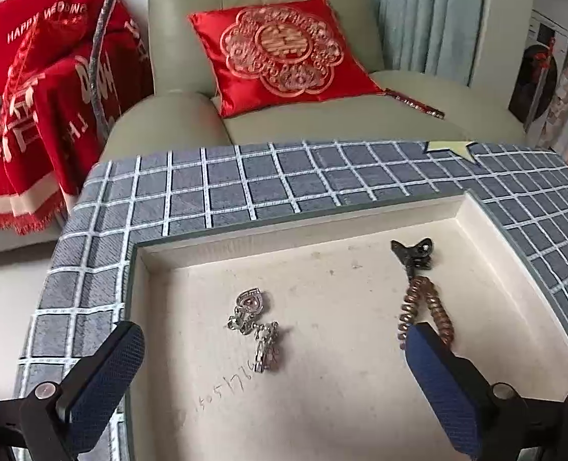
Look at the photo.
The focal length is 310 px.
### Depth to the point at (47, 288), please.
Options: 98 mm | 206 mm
206 mm

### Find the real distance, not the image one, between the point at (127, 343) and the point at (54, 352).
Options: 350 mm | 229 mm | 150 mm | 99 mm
150 mm

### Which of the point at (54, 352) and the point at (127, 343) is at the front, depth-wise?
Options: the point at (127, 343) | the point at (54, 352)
the point at (127, 343)

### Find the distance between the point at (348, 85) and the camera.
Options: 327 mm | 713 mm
713 mm

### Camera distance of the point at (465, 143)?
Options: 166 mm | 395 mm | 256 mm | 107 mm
395 mm

